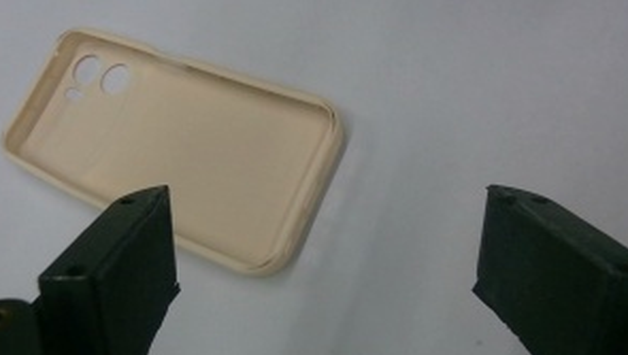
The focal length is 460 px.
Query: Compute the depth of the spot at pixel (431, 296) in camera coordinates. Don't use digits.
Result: Seventeen centimetres.
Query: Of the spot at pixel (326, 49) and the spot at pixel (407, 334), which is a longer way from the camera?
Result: The spot at pixel (326, 49).
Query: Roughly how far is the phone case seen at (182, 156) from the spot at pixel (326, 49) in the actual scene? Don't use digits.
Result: Eight centimetres.
